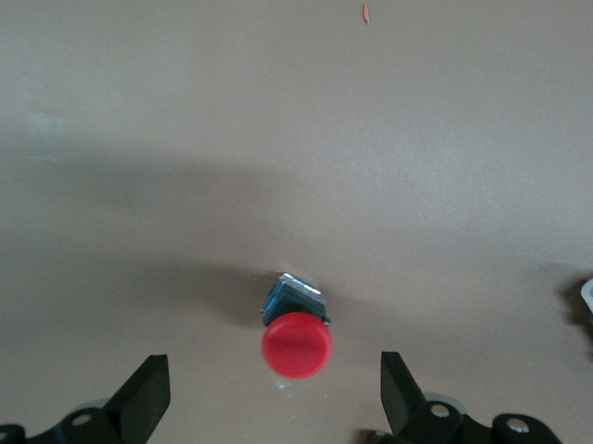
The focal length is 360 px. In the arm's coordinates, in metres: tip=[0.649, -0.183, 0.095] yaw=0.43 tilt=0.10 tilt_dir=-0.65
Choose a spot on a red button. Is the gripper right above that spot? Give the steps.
Red button: at (296, 344)
Spot straight below the gripper: (277, 333)
Offset right in the image ≈ 0.010 m
Offset up in the image ≈ -0.007 m
Image right, in the arm's axes = (cos(yaw), sin(yaw)) = (cos(0.43), sin(0.43)) = (0.909, 0.417)
Image up, in the arm's axes = (-sin(yaw), cos(yaw)) = (-0.417, 0.909)
Move = offset right × image right + offset up × image up = 0.010 × (0.909, 0.417) + (-0.007) × (-0.417, 0.909) = (0.012, -0.002) m
Target = tip + move = (0.649, -0.183) + (0.012, -0.002) = (0.661, -0.185) m
Distance to move = √(0.012² + (-0.002)²) = 0.012 m
Lined up (within 0.02 m)? 0.012 < 0.02, so yes
